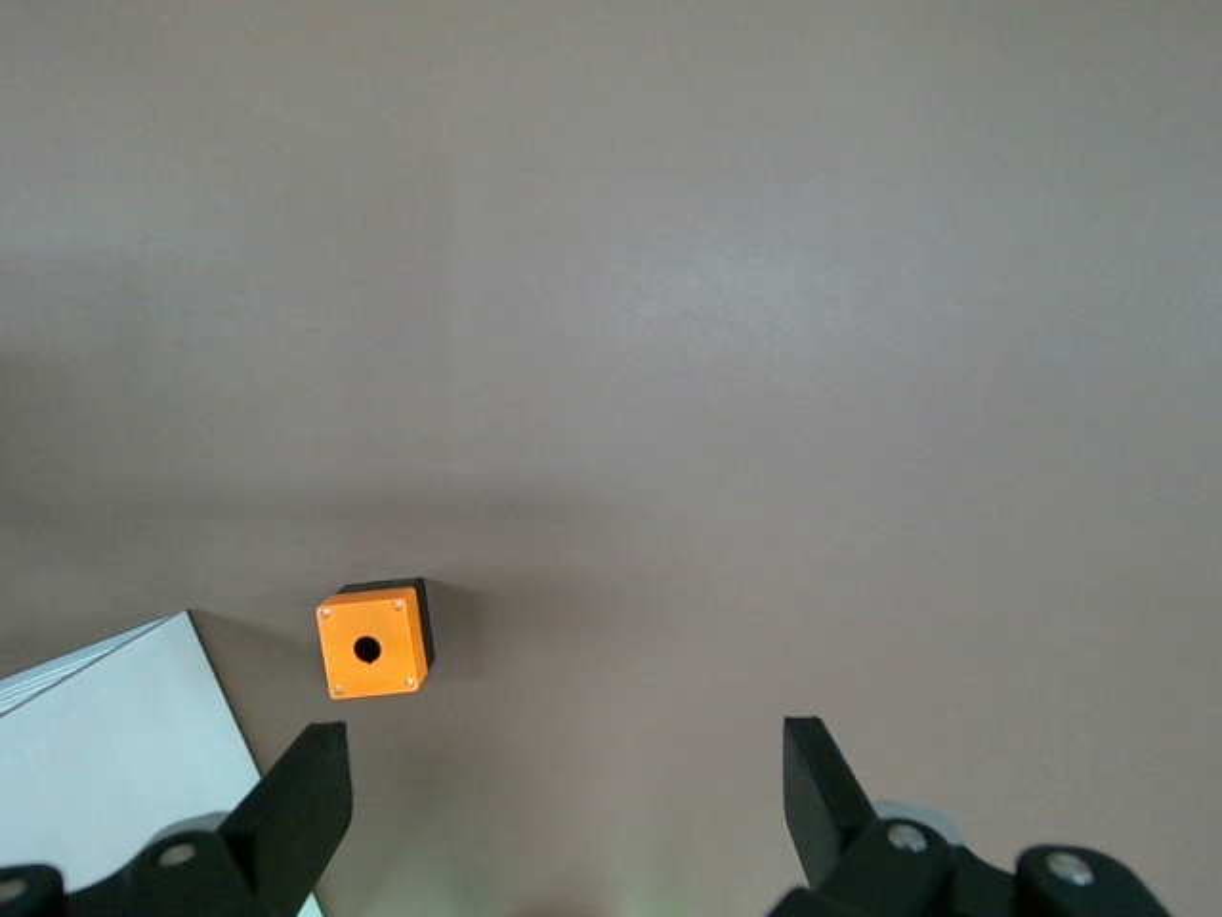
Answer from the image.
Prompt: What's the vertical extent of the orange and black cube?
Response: Around 2.5 inches

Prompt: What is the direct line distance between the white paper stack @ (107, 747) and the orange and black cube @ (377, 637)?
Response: Around 7.3 inches

